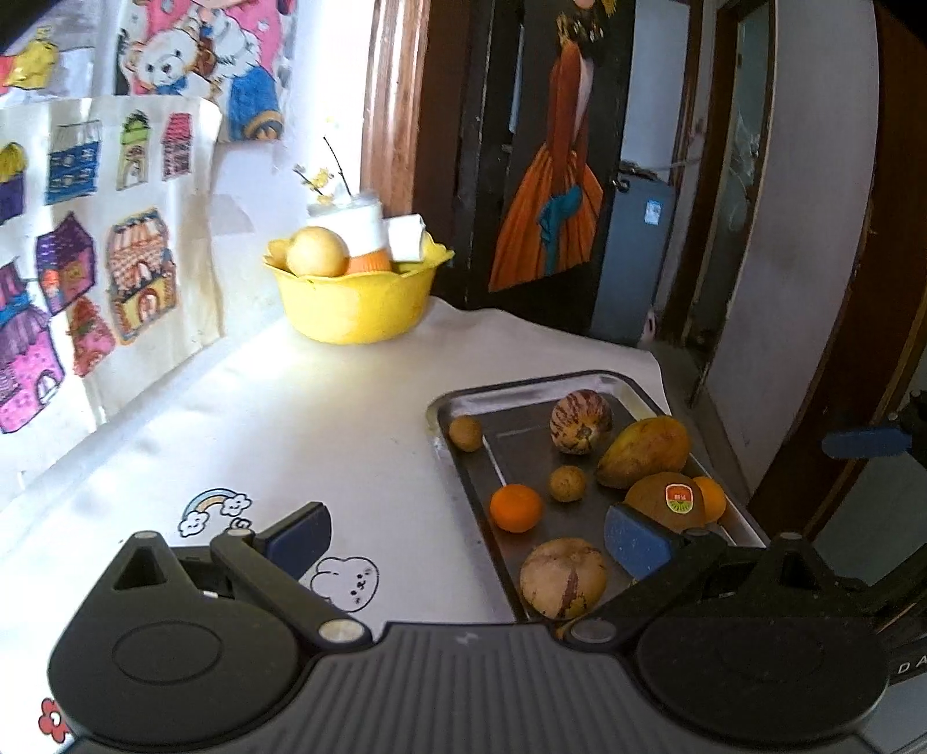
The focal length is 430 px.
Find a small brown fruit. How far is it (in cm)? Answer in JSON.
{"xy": [568, 482], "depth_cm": 28.3}
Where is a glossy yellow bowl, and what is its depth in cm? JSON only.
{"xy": [365, 307], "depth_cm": 40.8}
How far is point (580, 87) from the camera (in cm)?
82.1
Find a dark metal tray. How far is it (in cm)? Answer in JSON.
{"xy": [513, 412], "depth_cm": 37.0}
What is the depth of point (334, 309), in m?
0.400
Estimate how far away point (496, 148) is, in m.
0.700
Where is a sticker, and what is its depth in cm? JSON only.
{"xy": [139, 260], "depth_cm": 26.6}
